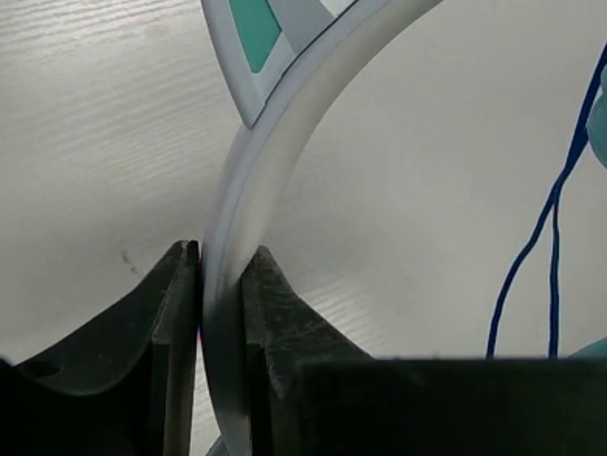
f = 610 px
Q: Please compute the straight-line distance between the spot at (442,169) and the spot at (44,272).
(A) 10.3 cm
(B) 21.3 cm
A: (B)
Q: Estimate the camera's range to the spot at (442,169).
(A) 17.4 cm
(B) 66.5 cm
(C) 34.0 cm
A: (C)
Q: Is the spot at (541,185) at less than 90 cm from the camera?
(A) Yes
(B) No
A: (A)
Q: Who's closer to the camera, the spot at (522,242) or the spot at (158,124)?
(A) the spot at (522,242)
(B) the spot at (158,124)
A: (B)
